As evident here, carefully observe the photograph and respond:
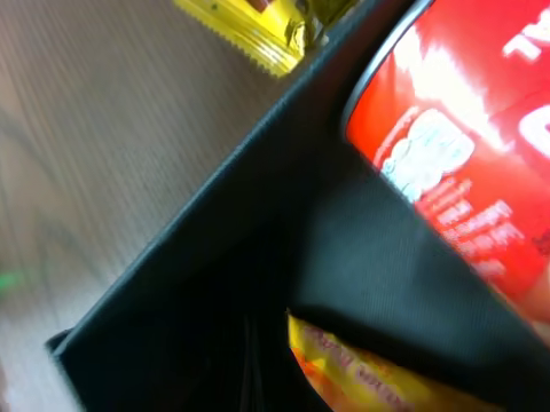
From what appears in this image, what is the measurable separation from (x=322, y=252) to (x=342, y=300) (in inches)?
0.78

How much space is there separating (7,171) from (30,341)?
0.126 metres

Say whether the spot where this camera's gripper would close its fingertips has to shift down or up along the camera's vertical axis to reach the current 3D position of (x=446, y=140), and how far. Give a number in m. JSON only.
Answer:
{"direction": "up", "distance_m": 0.046}

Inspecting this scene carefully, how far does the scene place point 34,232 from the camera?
24.1 centimetres

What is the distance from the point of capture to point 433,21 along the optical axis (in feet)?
0.200

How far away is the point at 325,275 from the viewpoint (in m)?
0.148

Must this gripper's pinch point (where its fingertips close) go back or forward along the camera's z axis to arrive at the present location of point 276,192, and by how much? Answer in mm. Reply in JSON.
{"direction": "forward", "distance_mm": 27}

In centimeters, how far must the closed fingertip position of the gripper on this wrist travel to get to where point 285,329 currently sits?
6.4

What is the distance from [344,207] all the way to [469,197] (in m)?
0.074

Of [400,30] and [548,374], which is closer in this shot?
[400,30]

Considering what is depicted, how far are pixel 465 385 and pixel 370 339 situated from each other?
0.107ft

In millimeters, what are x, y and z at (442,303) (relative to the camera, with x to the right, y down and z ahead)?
(57, 33, 130)

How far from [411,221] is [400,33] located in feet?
0.260

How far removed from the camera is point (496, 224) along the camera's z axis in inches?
2.62

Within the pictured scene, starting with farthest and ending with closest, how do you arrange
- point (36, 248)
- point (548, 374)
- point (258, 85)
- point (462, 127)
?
point (36, 248) > point (258, 85) > point (548, 374) > point (462, 127)

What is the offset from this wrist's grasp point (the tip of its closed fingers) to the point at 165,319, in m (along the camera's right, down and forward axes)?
(-0.035, 0.010, 0.047)

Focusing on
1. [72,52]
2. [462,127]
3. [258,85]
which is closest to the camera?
[462,127]

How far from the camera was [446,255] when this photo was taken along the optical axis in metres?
0.128

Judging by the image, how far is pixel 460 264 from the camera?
12.6 centimetres

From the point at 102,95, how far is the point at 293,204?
0.425ft

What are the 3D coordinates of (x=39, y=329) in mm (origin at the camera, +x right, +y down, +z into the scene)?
(-168, 88, 252)

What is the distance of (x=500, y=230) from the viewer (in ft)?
0.219

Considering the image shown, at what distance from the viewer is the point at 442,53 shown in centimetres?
6.2

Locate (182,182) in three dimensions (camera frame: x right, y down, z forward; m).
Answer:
(-0.045, -0.011, 0.179)

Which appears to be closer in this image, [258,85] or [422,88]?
[422,88]

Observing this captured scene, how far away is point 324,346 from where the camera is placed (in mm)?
136

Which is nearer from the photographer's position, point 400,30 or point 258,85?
point 400,30
